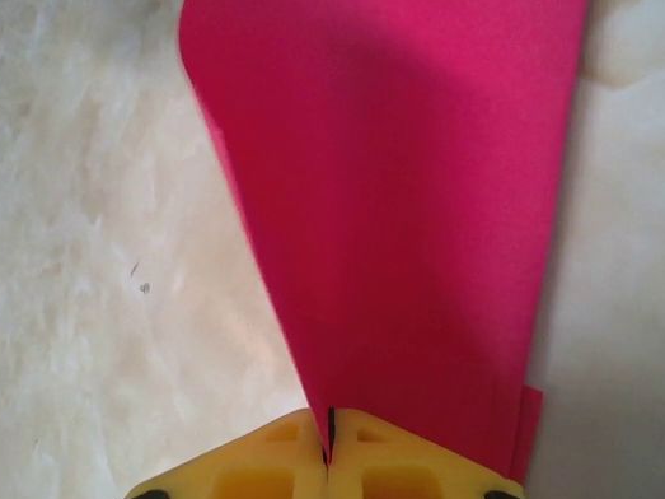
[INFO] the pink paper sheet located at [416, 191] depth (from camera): 9.6 cm
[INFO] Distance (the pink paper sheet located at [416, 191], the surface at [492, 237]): 1.7 cm
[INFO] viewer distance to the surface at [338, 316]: 9.9 cm
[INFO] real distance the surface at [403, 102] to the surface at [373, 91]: 0.8 cm
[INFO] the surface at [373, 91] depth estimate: 10.5 cm
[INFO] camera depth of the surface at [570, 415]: 7.7 cm
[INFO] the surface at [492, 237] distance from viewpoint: 8.7 cm
